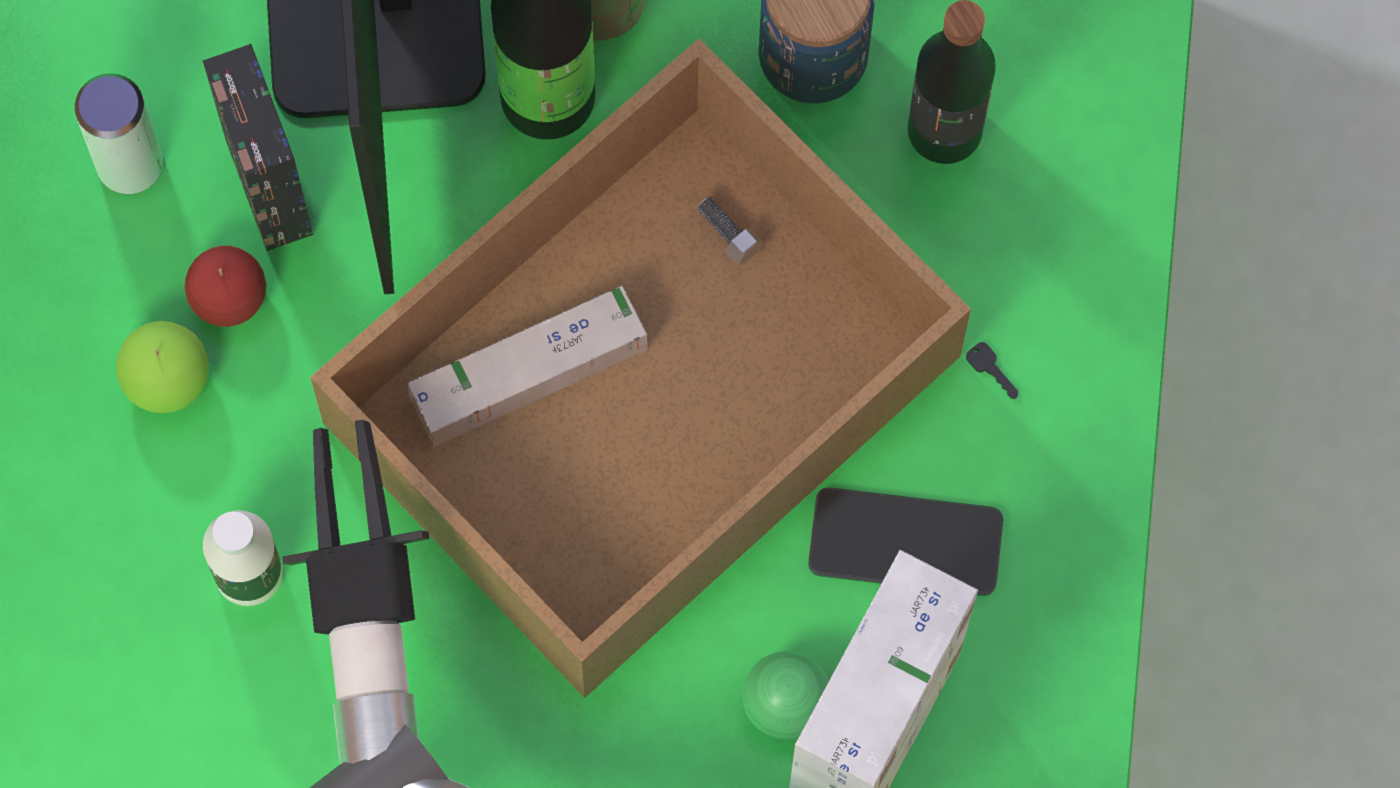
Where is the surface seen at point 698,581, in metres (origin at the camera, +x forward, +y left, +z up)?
(3.166, 0.001, -0.142)

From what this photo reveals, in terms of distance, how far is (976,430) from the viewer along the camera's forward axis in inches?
127.84

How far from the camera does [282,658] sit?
3190 mm

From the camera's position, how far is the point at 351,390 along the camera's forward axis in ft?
10.488

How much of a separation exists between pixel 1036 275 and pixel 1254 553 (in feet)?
2.308

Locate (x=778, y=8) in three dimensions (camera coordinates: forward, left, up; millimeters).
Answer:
(3208, -60, 296)

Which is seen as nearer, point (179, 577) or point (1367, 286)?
point (179, 577)

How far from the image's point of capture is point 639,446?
3.238m

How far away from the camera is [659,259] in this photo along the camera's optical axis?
10.771 feet

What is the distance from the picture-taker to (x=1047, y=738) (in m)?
3.176

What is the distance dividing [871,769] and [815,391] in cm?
39.9

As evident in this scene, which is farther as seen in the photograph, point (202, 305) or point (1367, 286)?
point (1367, 286)

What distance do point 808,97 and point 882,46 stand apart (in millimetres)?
81

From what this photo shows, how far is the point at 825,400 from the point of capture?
325.0 centimetres

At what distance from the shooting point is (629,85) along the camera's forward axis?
3.329 meters

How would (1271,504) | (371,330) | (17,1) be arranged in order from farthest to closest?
1. (1271,504)
2. (17,1)
3. (371,330)

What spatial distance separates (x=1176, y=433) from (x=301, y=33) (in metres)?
1.026
